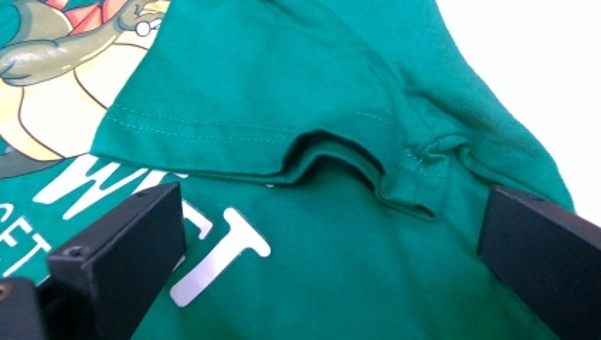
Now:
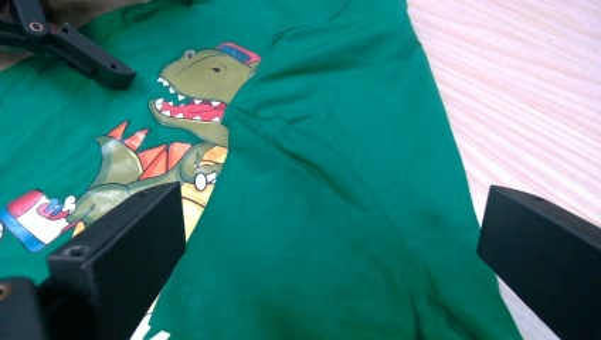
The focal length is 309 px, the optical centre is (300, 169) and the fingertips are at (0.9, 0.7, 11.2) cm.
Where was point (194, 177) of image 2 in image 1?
[135, 26]
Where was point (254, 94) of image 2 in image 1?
out of view
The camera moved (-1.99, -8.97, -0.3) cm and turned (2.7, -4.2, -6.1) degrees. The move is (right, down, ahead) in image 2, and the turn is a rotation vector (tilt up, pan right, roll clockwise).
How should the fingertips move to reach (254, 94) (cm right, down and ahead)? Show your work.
Match in image 1: out of view, so can't triangulate
Depth ≈ 19.3 cm
Right of the camera = (x - centre x) * depth / focal length = (254 - 300) * 19.3 / 309 = -2.9 cm
Down from the camera = (y - centre y) * depth / focal length = (94 - 169) * 19.3 / 309 = -4.7 cm
From the fingertips = (right, down, depth) - fingertips = (-2.9, -4.7, 19.3) - (0.9, 0.7, 11.2) = (-3.8, -5.4, 8.1) cm
Between the fingers? no
